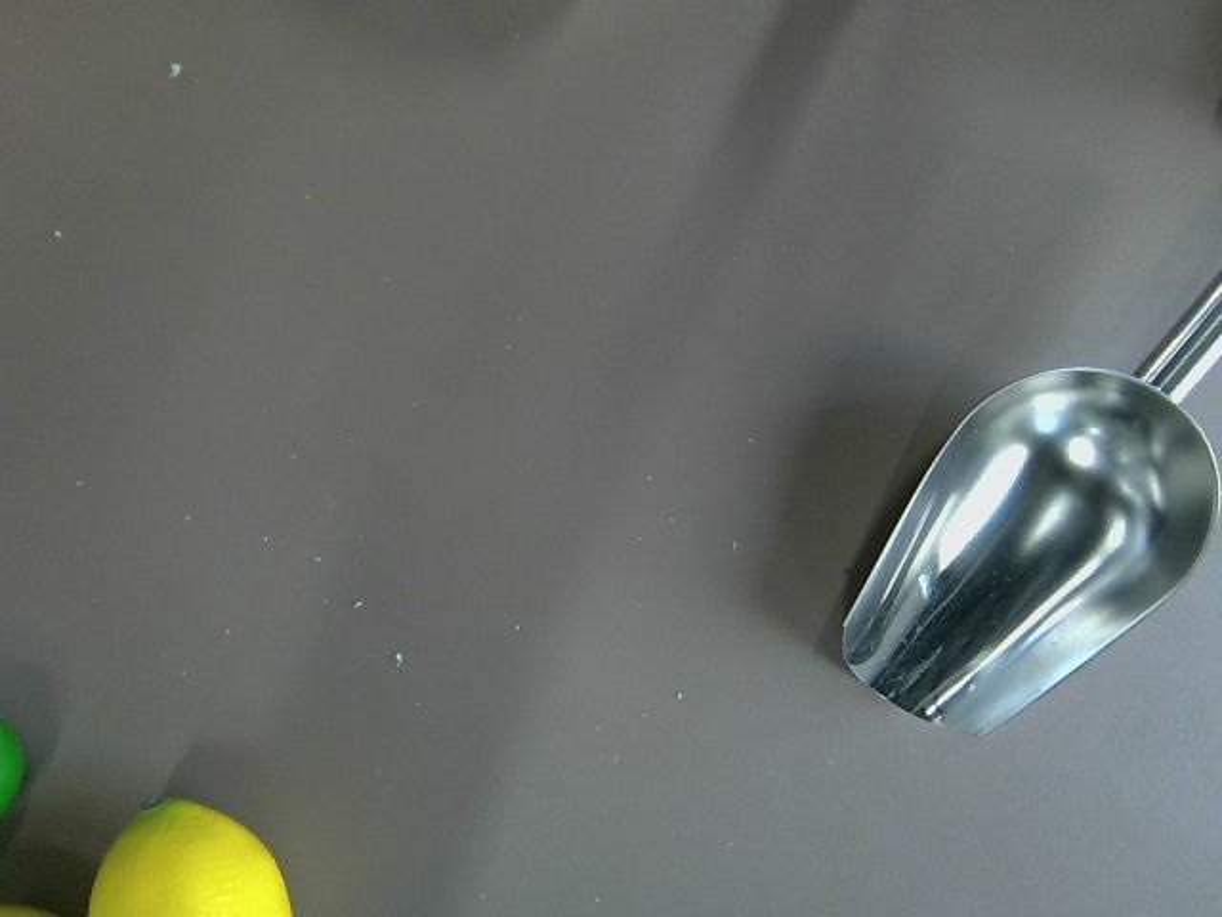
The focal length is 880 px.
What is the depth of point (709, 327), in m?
0.358
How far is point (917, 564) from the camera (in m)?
0.339
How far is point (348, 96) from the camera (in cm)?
36.1
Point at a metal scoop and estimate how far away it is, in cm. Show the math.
Position in the image: (1062, 514)
Edge pixels: (983, 404), (1145, 614)
Span in pixels = sqrt((1145 - 983)^2 + (614 - 404)^2) = 265 px
Physical span: about 10.0 cm
Distance from the camera = focal length * physical span / span in pixels = 880 * 10.0 / 265 = 33.2 cm
